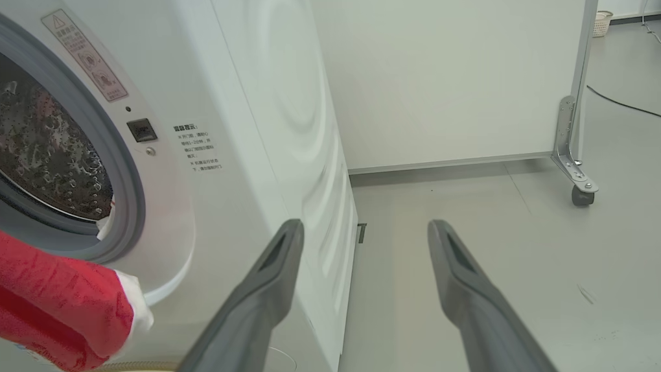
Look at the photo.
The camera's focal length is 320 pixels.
> Given the white panel at 443,63 and the point at 628,253, return the one closer to the camera. Reply in plain English.
Going with the point at 628,253.
> distance from camera to the point at 85,94? Reply in plain English.
Close to 30.6cm.
> Which has the lower depth value, the point at 536,185 or the point at 131,18? Reply in plain English.
The point at 131,18 is closest.
> The point at 0,133 is how far from the camera? Reply in plain English.
Estimated at 45.0cm.
> Tell me if the point at 365,343 is beyond 120cm from the camera. Yes or no?
no
> Please tell me the depth of the point at 327,301 as seen from the camera. Reply in plain English.
49.3cm from the camera.
